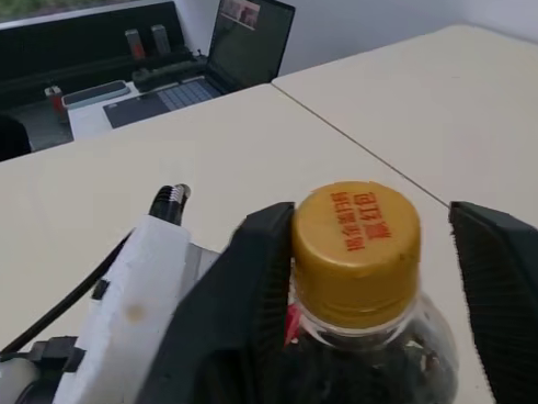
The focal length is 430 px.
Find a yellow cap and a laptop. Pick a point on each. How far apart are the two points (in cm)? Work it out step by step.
Yellow cap: pixel (354, 228), depth ≈ 8.8 cm
Laptop: pixel (252, 23), depth ≈ 95.1 cm
Offset across the image ≈ 38.6 cm
Depth offset = 95.1 - 8.8 = 86.3 cm
Distance = sqrt(offset across the image^2 + depth offset^2) = sqrt(38.6^2 + 86.3^2) = 94.5 cm
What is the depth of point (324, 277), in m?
0.082
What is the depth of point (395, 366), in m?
0.098
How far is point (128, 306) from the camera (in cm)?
11.3
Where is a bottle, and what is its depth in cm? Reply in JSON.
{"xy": [369, 369], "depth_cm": 9.6}
